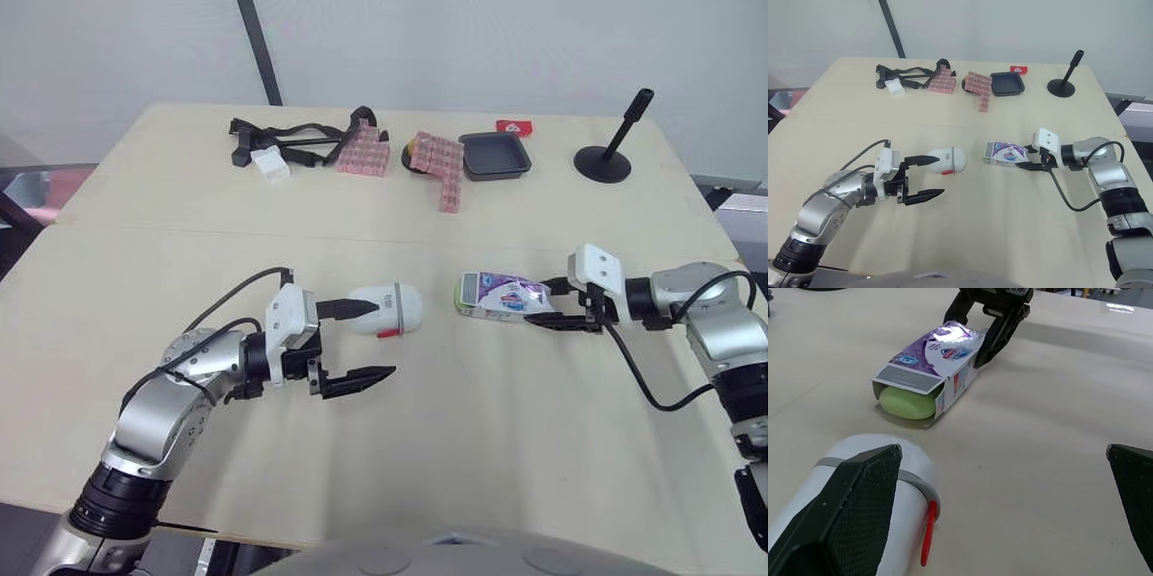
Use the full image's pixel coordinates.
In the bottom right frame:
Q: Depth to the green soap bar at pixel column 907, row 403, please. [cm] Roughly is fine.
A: Roughly 24 cm
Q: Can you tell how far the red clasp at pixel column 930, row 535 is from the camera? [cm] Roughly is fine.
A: Roughly 16 cm
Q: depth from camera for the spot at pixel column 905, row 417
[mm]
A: Roughly 251 mm
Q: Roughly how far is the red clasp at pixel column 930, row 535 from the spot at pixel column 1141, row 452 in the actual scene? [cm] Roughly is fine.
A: Roughly 11 cm
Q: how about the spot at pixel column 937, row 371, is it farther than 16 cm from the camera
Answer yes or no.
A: Yes
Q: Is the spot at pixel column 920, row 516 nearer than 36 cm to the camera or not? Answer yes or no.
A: Yes
